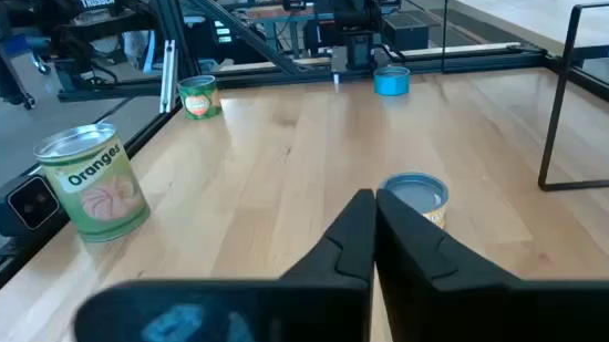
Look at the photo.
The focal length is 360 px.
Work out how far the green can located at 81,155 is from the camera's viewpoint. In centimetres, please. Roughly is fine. 32 cm.
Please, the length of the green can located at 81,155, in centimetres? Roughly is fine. 12 cm.
